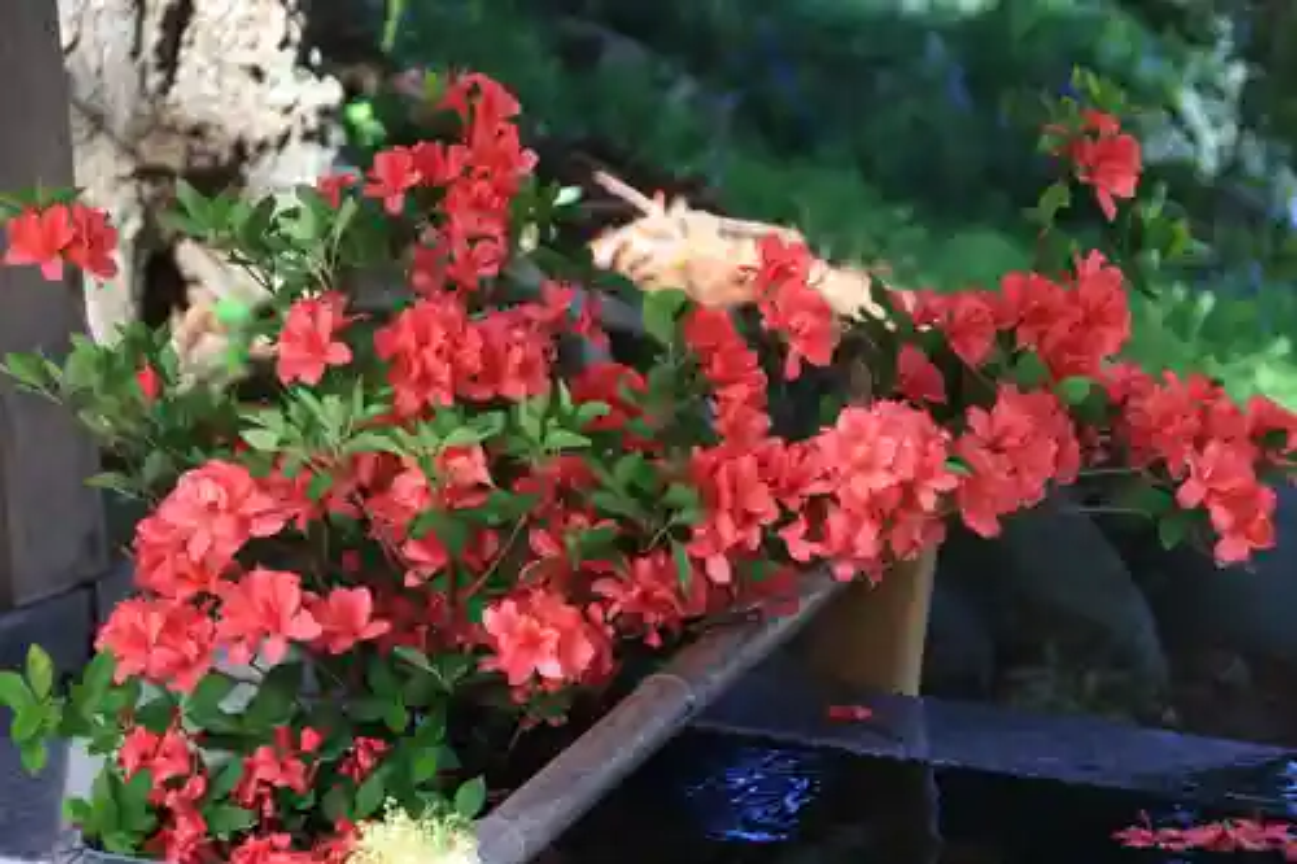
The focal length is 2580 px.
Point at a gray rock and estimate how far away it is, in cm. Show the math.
Location: (1062, 590)
Endpoints: (955, 535), (1166, 660)
Size in pixels = sqrt((1166 - 955)^2 + (660 - 535)^2) = 245 px
True size: about 38.4 cm
Depth = focal length * true size / size in pixels = 2580 * 38.4 / 245 = 404.4 cm
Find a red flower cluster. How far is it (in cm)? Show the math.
Location: (1038, 317)
Endpoints: (914, 320), (1129, 315)
Size in pixels = sqrt((1129 - 914)^2 + (320 - 315)^2) = 215 px
True size: about 22.5 cm
Depth = focal length * true size / size in pixels = 2580 * 22.5 / 215 = 270.0 cm
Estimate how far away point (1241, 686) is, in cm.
413.2
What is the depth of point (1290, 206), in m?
4.732
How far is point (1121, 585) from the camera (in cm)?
404.8
